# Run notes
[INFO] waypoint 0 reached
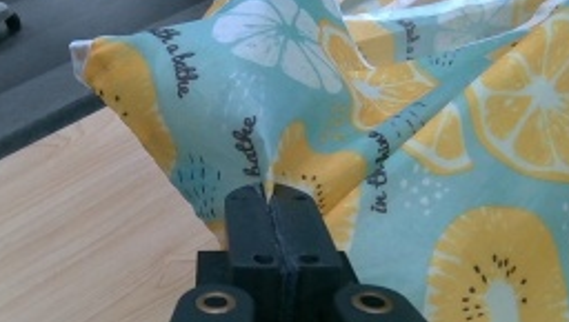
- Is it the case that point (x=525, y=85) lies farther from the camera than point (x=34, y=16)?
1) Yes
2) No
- 2
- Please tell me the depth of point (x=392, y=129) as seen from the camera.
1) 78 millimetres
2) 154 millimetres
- 2
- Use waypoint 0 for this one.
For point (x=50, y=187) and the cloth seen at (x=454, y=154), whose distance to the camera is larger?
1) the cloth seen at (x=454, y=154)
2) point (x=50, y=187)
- 2
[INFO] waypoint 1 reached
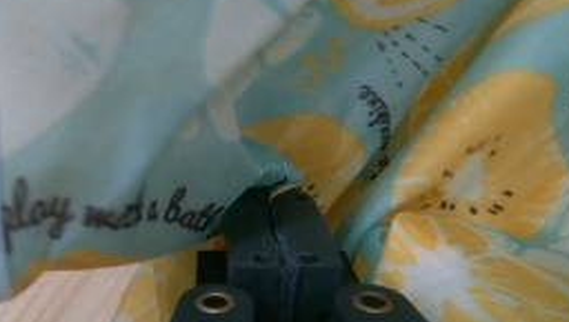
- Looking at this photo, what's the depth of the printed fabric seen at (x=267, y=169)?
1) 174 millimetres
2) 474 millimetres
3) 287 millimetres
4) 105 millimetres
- 4
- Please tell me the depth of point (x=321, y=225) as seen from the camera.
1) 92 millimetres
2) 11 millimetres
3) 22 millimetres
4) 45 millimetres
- 1
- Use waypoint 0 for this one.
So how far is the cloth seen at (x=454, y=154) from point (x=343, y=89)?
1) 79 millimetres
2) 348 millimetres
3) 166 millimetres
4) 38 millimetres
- 4
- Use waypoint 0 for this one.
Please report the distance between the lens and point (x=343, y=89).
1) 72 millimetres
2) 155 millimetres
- 2
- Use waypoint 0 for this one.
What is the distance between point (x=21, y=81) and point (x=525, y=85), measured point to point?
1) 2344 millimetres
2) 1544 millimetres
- 2
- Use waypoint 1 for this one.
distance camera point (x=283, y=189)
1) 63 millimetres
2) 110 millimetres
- 2
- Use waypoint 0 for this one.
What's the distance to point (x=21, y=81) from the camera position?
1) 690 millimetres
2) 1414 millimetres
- 2
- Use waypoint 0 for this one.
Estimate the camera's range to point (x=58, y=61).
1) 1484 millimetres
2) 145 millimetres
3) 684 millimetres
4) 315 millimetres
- 1
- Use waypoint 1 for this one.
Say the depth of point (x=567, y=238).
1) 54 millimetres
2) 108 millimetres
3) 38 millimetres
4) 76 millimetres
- 2
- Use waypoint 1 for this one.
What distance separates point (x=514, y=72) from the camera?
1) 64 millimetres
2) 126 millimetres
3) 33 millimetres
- 2
